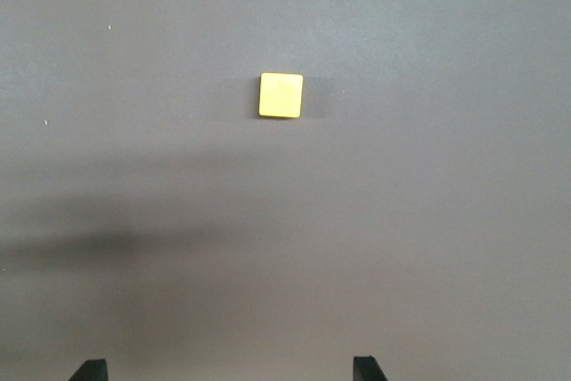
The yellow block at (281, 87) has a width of 5.0 cm.
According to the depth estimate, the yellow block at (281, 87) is 50.8 cm from the camera.
